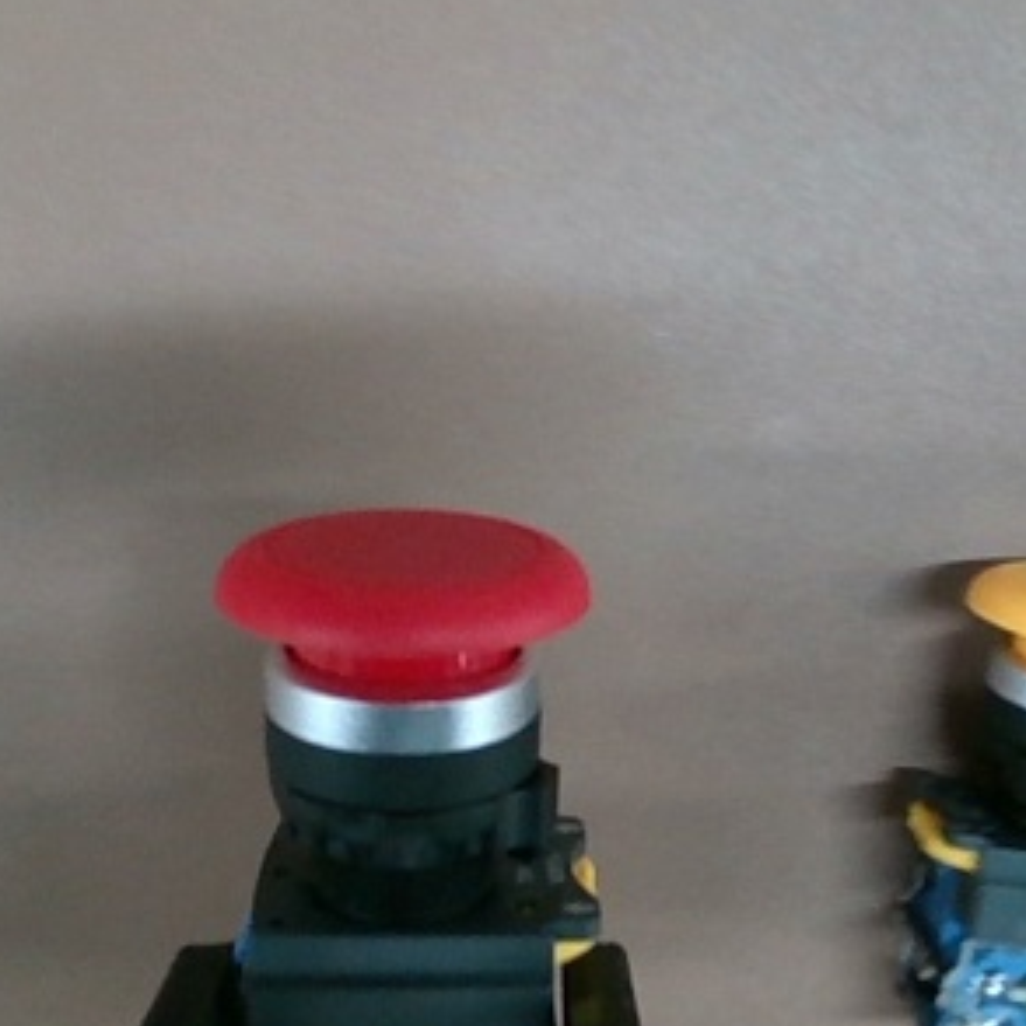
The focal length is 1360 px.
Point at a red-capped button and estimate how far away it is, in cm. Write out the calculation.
Pixel: (397, 604)
Edge pixels: (218, 604), (586, 604)
Size in the image = 586 − 218 = 368 px
True size ≈ 3.8 cm
Distance = focal length × true size ÷ size in the image = 1360 × 3.8 ÷ 368 = 14.0 cm
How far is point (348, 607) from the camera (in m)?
0.134
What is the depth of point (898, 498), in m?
0.218
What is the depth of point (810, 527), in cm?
21.9
